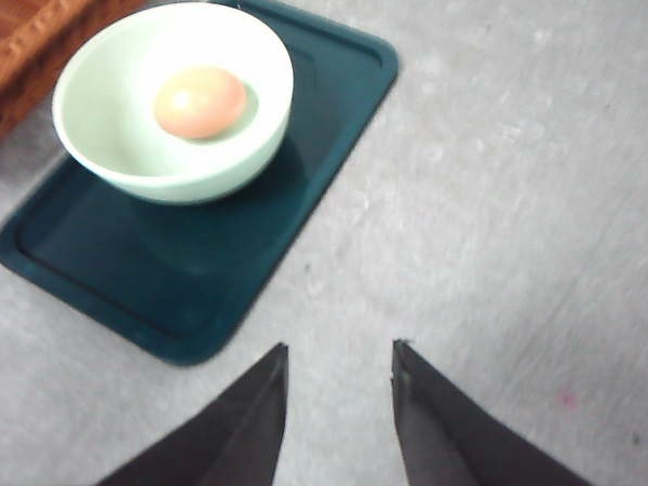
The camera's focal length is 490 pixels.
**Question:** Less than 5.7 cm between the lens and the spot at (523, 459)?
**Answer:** No

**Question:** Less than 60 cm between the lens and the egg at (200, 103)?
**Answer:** Yes

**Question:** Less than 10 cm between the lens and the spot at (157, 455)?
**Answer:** Yes

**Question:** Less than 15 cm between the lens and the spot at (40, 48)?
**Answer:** No

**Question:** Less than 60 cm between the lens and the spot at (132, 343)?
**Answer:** Yes

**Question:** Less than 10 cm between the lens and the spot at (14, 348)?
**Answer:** No

